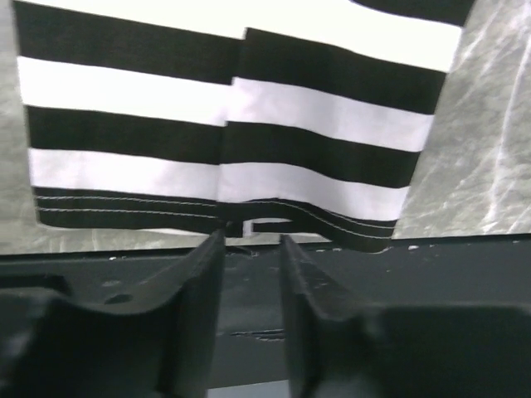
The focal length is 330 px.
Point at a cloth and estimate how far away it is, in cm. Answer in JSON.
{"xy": [247, 116], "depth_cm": 15.7}
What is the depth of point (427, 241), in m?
0.212
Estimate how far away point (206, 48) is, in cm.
14.1
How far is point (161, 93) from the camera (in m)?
0.146
